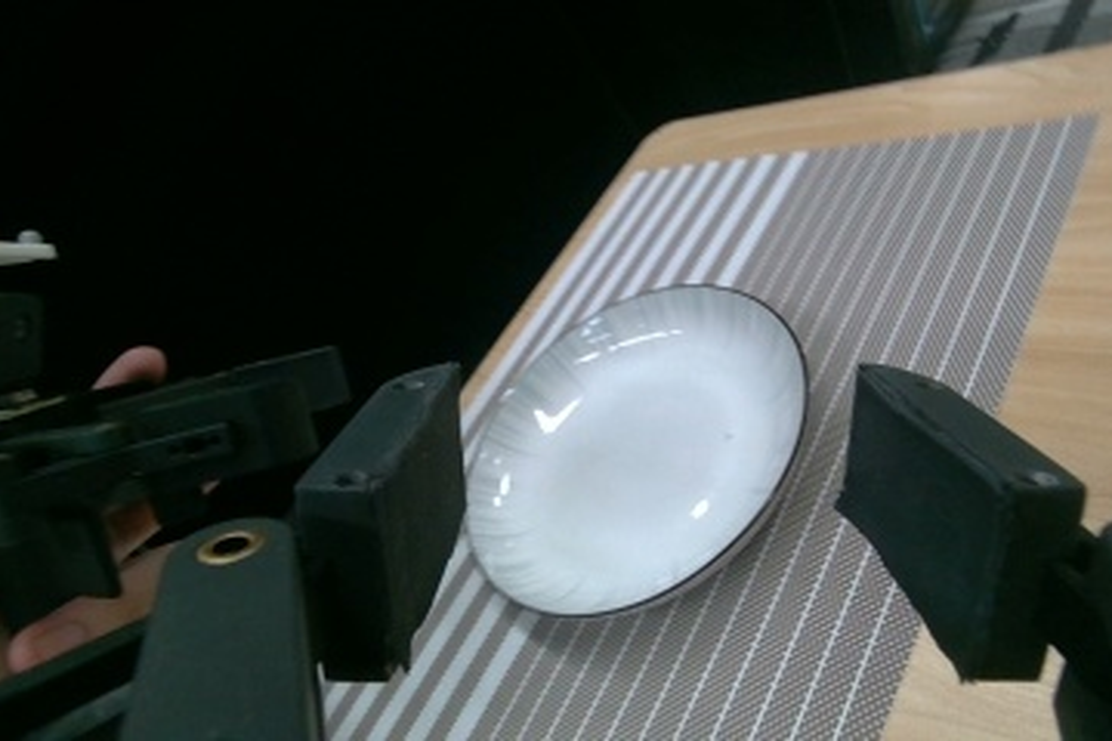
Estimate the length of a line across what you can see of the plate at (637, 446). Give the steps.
Actual size ≈ 17.6 cm
Edges: (501, 590), (776, 315)
Size in the image = √((776 − 501)² + (590 − 315)²) = 389 px
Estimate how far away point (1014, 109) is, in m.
0.350
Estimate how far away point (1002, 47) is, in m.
1.424
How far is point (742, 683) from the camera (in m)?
0.242
